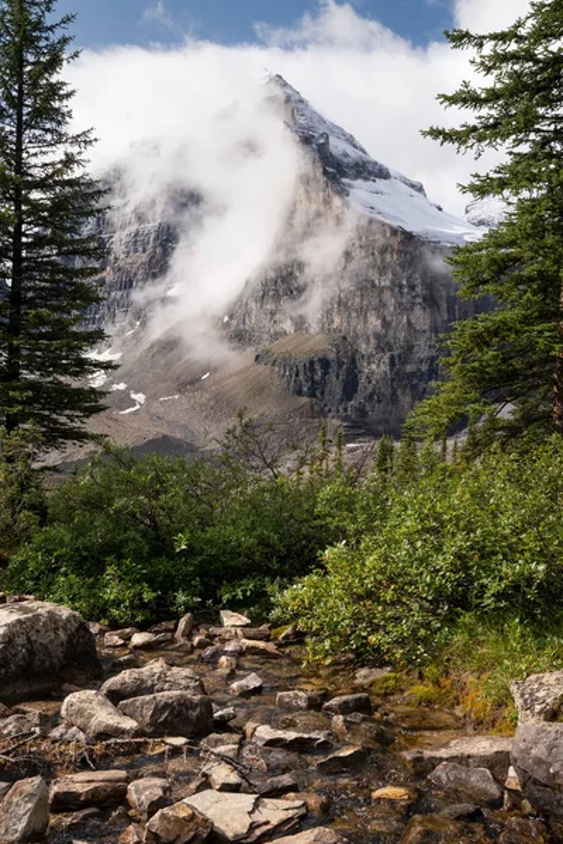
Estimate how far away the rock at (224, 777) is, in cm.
540.6
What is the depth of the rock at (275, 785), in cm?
538.3
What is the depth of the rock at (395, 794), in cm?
534.0
